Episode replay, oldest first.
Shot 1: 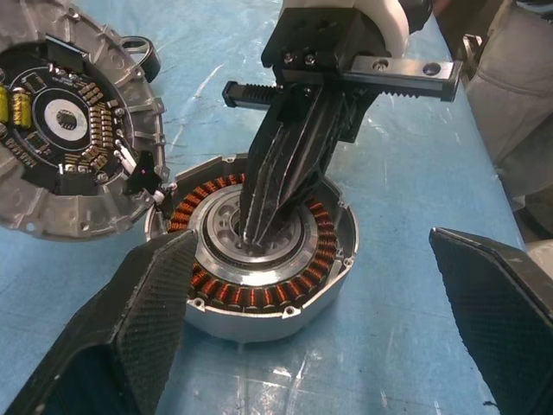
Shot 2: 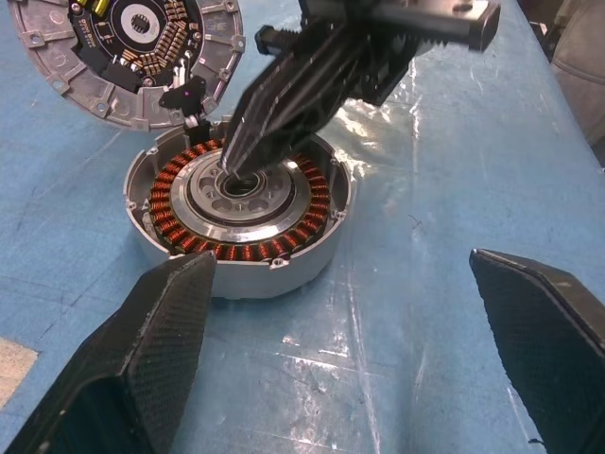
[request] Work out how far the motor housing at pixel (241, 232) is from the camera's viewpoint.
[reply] 139 mm
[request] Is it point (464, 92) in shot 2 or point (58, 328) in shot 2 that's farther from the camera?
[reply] Point (464, 92) in shot 2
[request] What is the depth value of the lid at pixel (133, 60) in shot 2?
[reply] 152 mm
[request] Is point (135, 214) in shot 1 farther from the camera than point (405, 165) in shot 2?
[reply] No
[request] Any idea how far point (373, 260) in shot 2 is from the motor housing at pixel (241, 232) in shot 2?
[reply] 69 mm
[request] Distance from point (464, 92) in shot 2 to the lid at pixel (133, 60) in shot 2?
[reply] 237 mm
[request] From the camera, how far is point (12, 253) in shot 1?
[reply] 166 mm
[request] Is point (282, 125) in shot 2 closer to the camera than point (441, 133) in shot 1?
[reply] Yes
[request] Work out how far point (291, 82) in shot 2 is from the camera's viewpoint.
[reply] 129 mm
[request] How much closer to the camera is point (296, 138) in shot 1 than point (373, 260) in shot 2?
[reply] 48 mm
